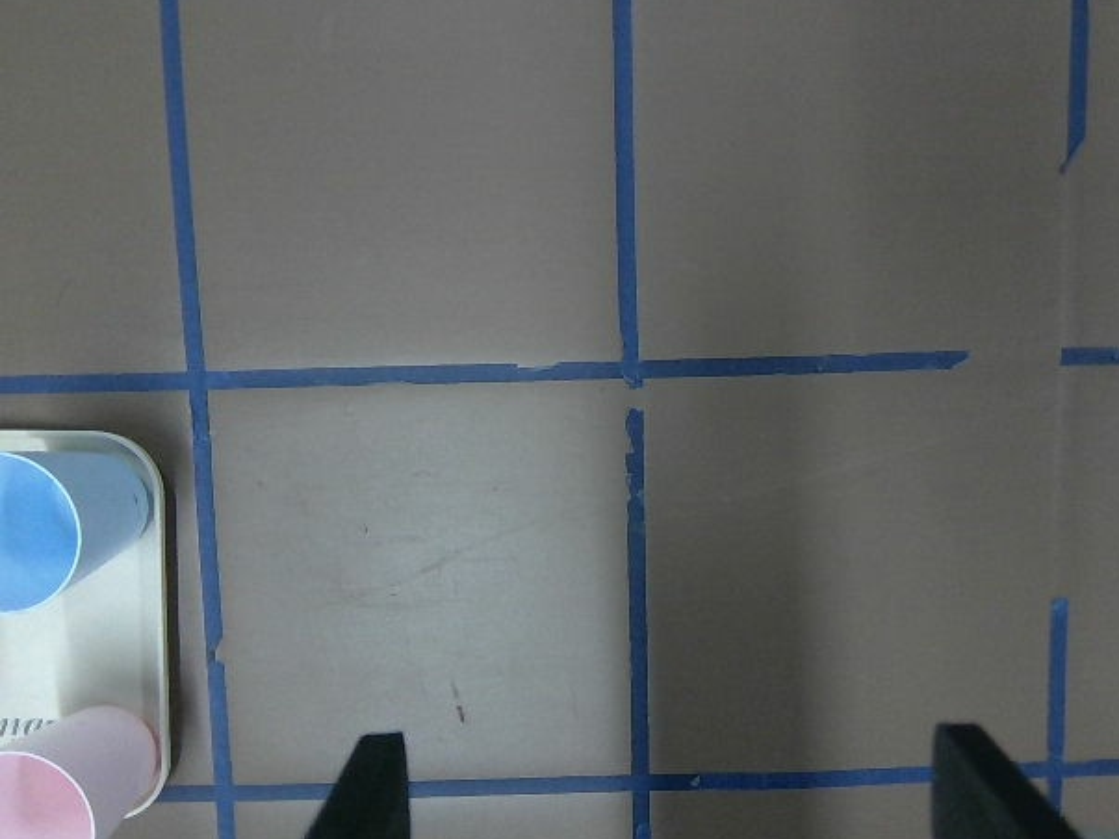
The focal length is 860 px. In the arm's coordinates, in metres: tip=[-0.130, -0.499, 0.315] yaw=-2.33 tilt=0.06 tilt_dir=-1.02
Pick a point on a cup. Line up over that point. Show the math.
Cup: pixel (71, 507)
Spot straight below the gripper: (618, 507)
Error right in the image ≈ -0.254 m
Error up in the image ≈ 0.018 m
Image right, in the arm's axes = (cos(yaw), sin(yaw)) = (cos(-2.33), sin(-2.33)) = (-0.688, -0.725)
Image up, in the arm's axes = (-sin(yaw), cos(yaw)) = (0.725, -0.688)
Move = error right × image right + error up × image up = -0.254 × (-0.688, -0.725) + 0.018 × (0.725, -0.688) = (0.188, 0.172) m
New position = tip + move = (-0.130, -0.499) + (0.188, 0.172) = (0.058, -0.327) m
Distance to move = √(0.188² + 0.172²) = 0.255 m
Lined up before moving (within 0.02 m)? 0.255 ≥ 0.02, so no
